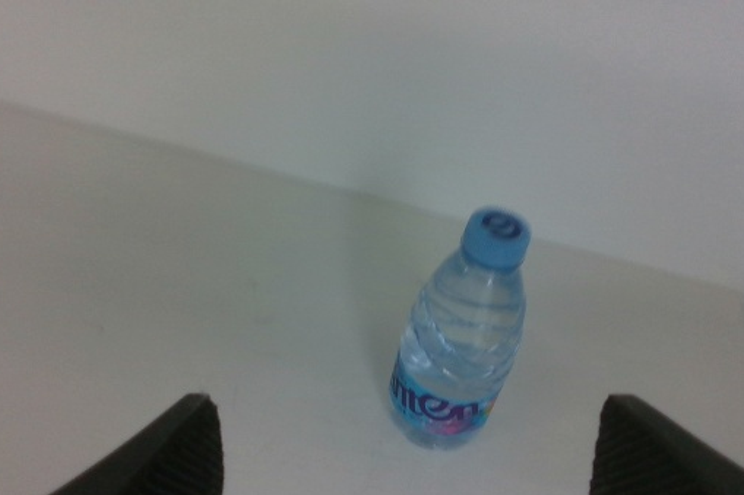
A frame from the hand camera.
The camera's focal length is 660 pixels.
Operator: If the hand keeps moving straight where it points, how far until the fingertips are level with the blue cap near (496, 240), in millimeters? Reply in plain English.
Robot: The approach-axis offset between the TCP and the blue cap near (496, 240) is 189 millimeters.
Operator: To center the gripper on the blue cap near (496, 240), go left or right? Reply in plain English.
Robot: With the gripper as reference, the blue cap near (496, 240) sits to the right.
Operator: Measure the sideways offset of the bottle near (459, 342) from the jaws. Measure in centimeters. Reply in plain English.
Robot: Laterally, the bottle near (459, 342) lies away from the gripper tips by 3.5 centimeters right.
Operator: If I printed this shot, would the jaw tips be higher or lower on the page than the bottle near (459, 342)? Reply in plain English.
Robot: The jaw tips are lower in the shot.
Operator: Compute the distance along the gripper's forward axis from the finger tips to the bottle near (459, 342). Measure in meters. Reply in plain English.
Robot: The fingertips would draw level with the bottle near (459, 342) after a forward move of 0.201 meters.
